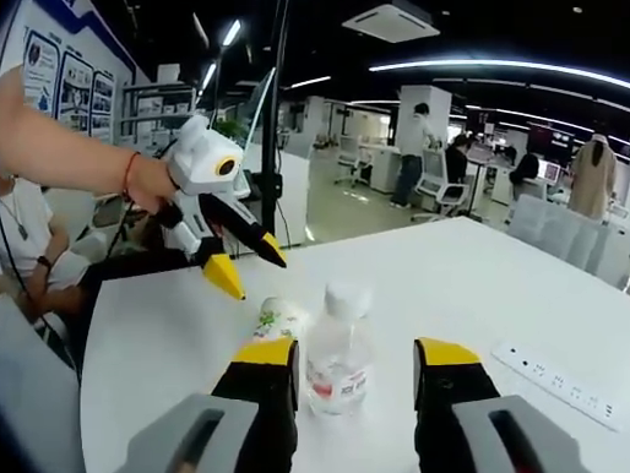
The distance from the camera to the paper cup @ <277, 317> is 0.31 metres.
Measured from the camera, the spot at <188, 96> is 4.00 metres away.
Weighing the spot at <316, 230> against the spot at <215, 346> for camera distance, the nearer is the spot at <215, 346>.
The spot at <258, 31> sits 2.98 metres from the camera.
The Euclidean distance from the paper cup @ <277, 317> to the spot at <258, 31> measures 4.28 metres.
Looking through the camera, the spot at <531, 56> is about 1.99 metres away.
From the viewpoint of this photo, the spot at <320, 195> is 3.98 metres away.
